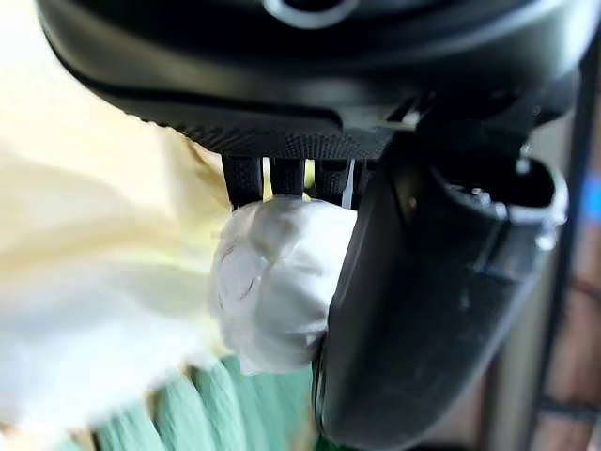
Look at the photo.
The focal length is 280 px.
Tell me the distance from the camera to the spot at pixel <391, 415>. Report lengths in centimeters. Tell me briefly.
=> 7.0 centimeters or so.
Tell me the distance from the camera to the spot at pixel <580, 15>. Report lengths in centimeters. Tell me briefly.
=> 4.1 centimeters or so.
Tell me the distance from the camera to the spot at pixel <275, 137>. Report lengths in centimeters. Tell me briefly.
=> 7.2 centimeters or so.
